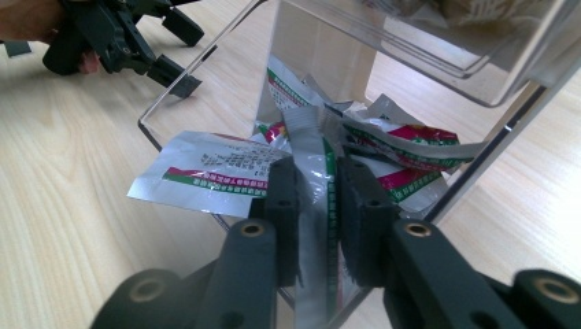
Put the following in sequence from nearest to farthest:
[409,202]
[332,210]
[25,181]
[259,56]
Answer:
[332,210] < [409,202] < [25,181] < [259,56]

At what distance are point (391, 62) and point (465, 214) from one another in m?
0.203

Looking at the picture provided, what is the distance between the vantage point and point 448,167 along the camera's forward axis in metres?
0.141

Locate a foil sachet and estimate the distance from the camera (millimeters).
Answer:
(311,170), 104 millimeters

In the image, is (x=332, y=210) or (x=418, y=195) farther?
(x=418, y=195)

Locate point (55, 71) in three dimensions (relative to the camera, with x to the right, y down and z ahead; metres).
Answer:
(-0.233, -0.093, 0.294)

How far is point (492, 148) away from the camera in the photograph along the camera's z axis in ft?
0.324

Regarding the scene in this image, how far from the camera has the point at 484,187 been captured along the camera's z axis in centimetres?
23.1

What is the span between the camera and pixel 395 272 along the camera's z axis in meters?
0.072

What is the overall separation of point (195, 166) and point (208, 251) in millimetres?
78

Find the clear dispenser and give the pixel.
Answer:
[382, 47]

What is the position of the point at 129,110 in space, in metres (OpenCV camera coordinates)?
(-0.146, -0.050, 0.270)

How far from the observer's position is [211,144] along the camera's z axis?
14.6cm

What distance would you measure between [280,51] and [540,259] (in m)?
0.217

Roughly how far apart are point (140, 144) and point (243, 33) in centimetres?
20.9

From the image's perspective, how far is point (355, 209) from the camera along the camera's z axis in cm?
8.0

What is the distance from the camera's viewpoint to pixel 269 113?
207mm

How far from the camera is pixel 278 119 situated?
0.206 metres

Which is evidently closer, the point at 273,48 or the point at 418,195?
the point at 418,195
